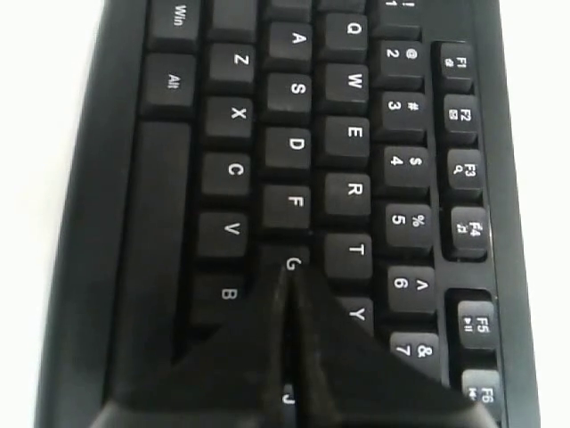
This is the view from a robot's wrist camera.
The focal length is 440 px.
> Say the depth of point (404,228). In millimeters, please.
It's roughly 134 mm from the lens.
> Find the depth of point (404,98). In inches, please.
It's roughly 5.7 in from the lens.
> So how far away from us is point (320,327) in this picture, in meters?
It's about 0.082 m away.
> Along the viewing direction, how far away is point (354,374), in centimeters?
I'd say 6.4 cm.
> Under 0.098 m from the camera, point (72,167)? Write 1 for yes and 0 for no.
0
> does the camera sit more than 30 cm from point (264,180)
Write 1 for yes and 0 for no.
0
